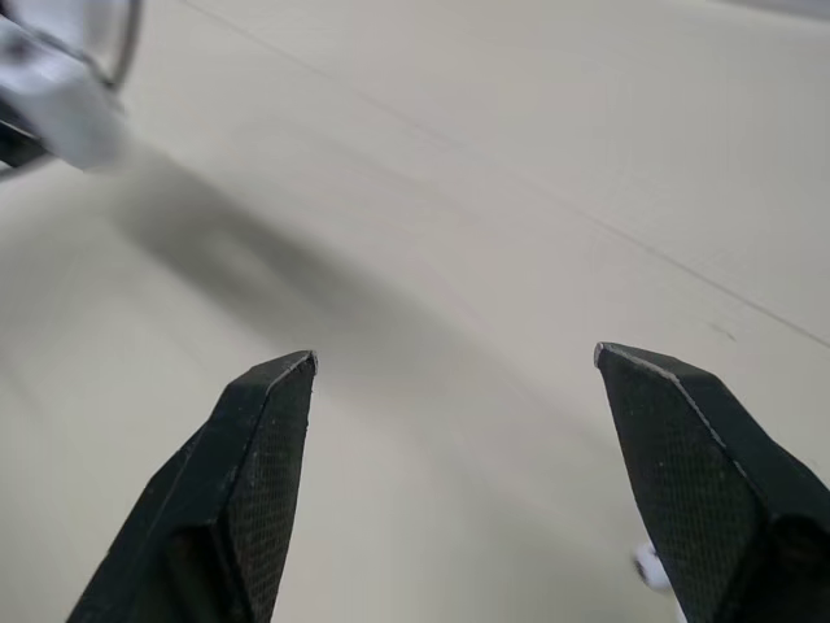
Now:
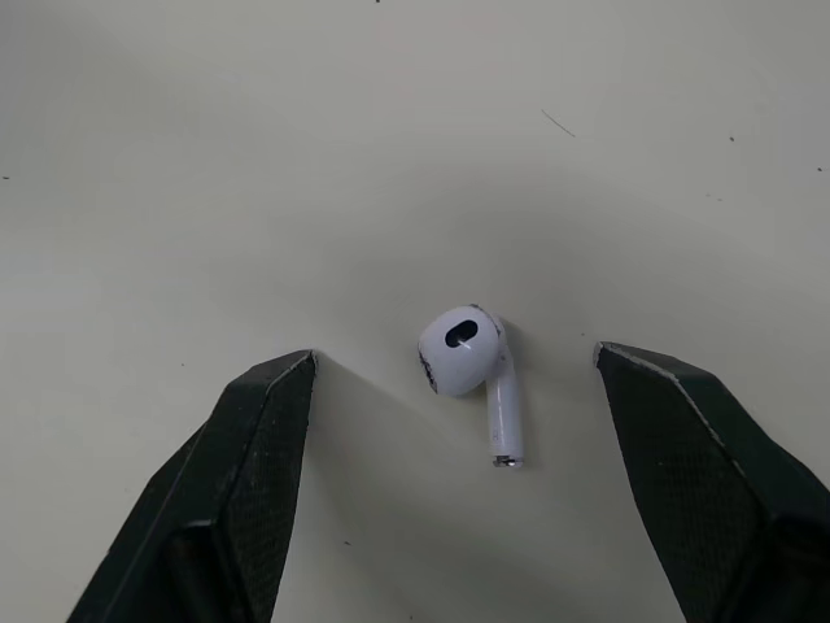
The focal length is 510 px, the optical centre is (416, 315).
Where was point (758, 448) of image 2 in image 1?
on the gripper
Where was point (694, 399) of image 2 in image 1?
on the gripper
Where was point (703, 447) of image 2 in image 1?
on the gripper
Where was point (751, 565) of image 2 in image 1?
on the gripper
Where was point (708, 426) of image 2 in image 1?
on the gripper
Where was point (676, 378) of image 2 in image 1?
on the gripper
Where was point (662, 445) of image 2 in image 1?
on the gripper
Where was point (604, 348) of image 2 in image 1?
on the gripper
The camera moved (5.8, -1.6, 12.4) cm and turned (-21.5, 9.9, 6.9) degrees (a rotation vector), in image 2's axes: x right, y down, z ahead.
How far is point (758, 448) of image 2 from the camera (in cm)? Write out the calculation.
Match in image 1: it moves with the camera, so can't triangulate
Estimated depth ≈ 6.3 cm
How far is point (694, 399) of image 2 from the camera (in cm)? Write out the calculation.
Match in image 1: it moves with the camera, so can't triangulate
Estimated depth ≈ 7.0 cm
